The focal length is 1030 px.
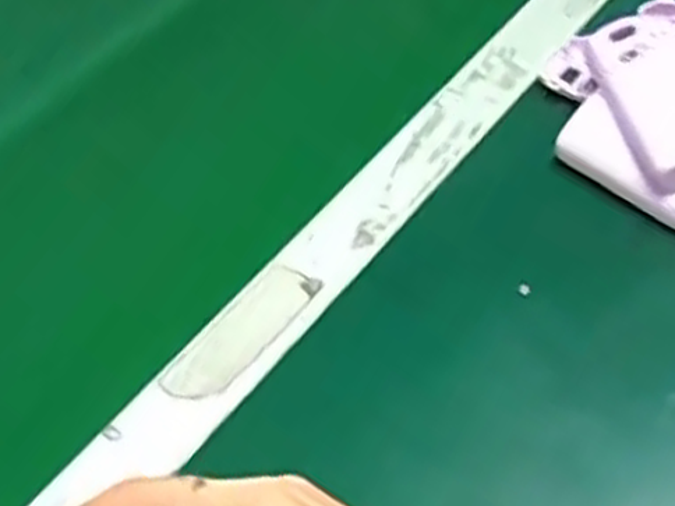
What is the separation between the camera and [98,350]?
2.946ft

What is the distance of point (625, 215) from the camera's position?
0.526m

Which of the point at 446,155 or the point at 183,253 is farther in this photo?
the point at 183,253

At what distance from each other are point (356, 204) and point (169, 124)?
1.049 feet

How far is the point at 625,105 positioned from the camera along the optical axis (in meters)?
0.519

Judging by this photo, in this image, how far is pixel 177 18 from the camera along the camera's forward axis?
0.766 metres

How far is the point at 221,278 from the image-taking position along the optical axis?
874 millimetres

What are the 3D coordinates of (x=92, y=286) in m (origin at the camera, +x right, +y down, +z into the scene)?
(-0.206, 0.027, 0.884)

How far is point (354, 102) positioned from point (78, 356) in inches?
13.20

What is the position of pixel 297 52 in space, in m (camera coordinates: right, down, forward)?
(-0.030, -0.149, 0.754)

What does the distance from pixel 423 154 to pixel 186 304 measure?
0.380m

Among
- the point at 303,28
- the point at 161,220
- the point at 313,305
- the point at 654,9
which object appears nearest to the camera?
the point at 313,305

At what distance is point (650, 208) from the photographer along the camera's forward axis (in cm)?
51.5

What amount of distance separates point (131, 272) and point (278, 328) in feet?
1.311

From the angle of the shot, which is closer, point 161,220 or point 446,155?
point 446,155

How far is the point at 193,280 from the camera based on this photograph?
0.878m

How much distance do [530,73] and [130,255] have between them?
1.368 feet

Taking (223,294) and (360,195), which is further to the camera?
(223,294)

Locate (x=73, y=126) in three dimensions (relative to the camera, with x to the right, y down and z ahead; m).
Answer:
(-0.211, -0.102, 0.824)

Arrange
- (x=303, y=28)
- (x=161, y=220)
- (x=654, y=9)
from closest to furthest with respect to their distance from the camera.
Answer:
(x=654, y=9) < (x=303, y=28) < (x=161, y=220)

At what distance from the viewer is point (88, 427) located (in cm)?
91.2

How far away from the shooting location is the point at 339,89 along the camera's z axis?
0.760 meters

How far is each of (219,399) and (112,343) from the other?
0.439 metres
